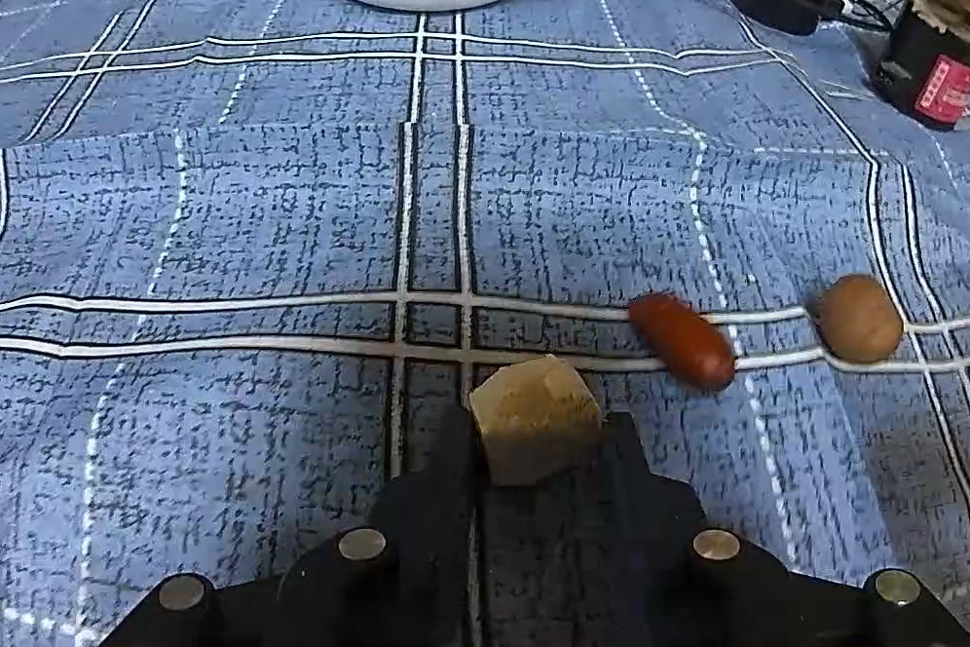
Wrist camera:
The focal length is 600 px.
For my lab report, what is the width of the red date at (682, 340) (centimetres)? 1.5 centimetres
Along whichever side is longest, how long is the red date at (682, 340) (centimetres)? 3.1 centimetres
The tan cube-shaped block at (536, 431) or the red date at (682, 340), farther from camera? The red date
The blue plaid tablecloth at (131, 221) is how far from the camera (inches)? 5.8 inches
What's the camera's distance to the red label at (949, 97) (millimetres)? 241 millimetres
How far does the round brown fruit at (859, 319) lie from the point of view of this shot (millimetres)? 142 millimetres
